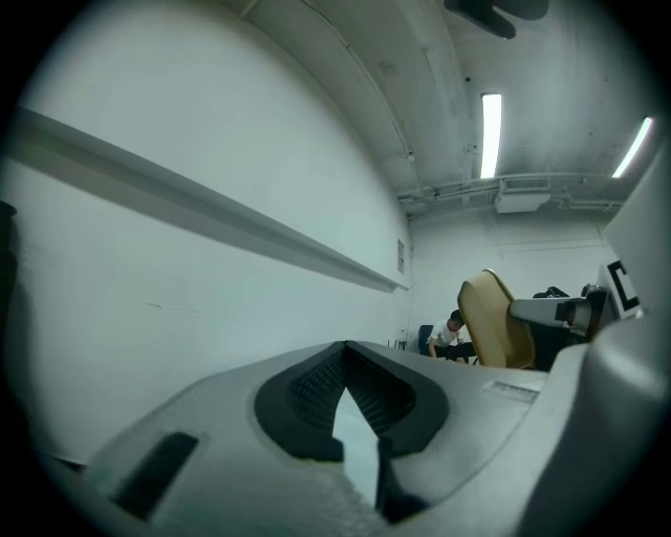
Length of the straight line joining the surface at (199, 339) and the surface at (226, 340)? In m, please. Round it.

Best guess: 0.13 m.

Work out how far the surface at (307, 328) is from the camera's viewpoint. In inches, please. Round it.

Maybe 42 in.

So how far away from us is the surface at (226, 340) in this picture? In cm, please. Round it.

About 65 cm.

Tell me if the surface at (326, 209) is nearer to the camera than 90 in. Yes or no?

Yes

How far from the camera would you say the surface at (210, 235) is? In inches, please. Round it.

25 in or so.

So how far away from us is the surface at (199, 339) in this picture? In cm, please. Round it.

Looks like 55 cm.

